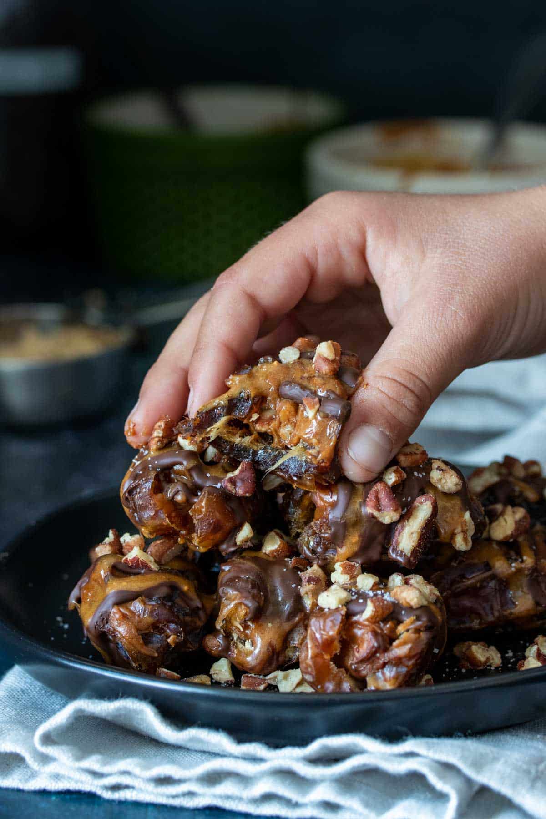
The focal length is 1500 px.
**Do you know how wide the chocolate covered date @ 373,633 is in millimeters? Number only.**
32

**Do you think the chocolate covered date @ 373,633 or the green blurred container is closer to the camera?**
chocolate covered date

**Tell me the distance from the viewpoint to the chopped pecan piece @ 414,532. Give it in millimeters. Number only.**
372

